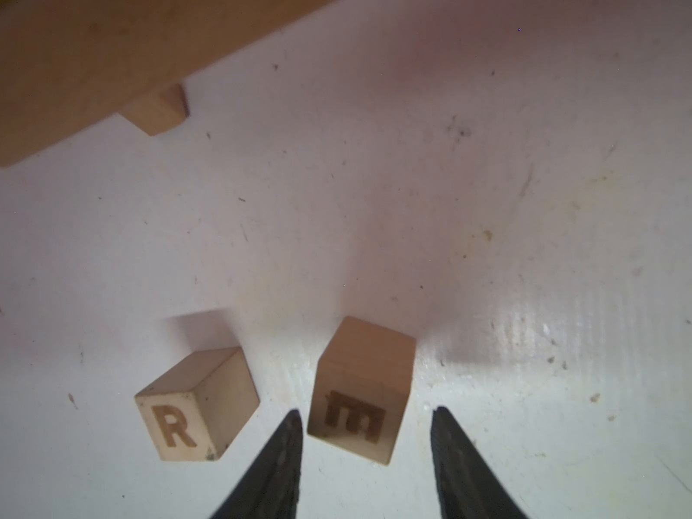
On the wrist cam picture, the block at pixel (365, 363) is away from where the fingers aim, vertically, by 14 millimeters up.
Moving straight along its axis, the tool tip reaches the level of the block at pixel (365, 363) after 11 millimeters.
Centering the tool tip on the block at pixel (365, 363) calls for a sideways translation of 3 millimeters to the left.
